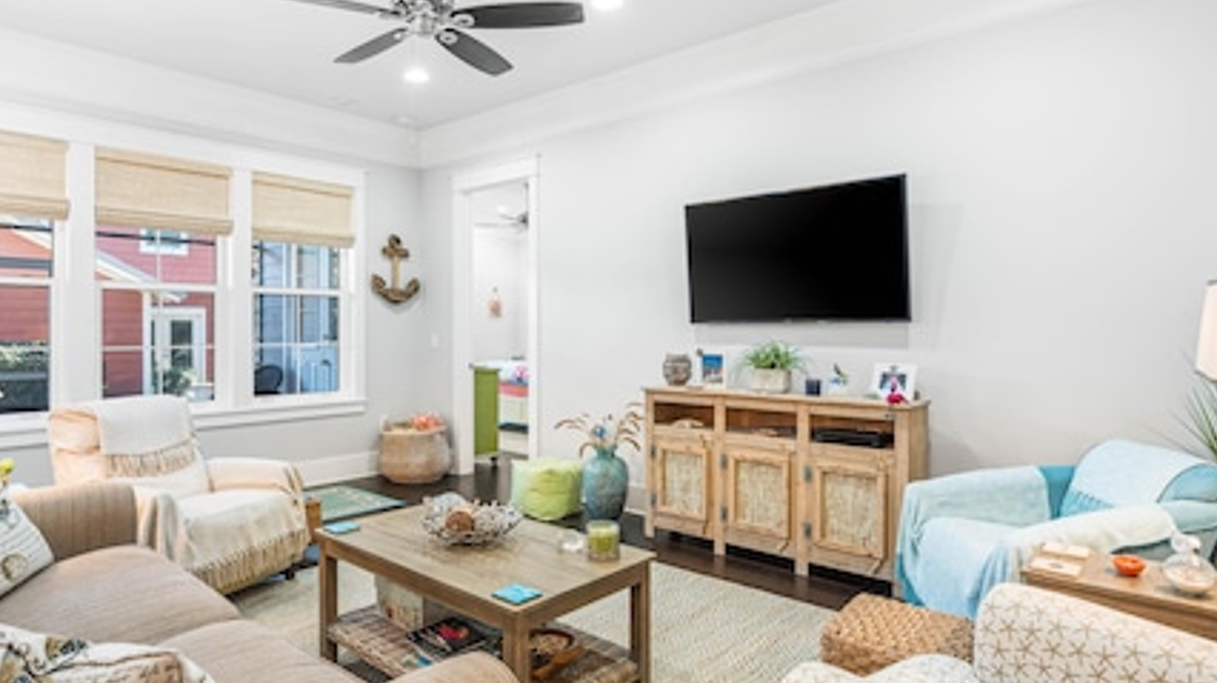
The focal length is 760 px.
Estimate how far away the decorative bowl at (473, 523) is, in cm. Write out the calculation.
Endpoints: (425, 509), (518, 526)
Real size ≈ 32.4 cm
Apparent size = √((518 − 425)² + (526 − 509)²) = 95 px
Depth = focal length × real size / apparent size = 760 × 32.4 / 95 = 259.2 cm
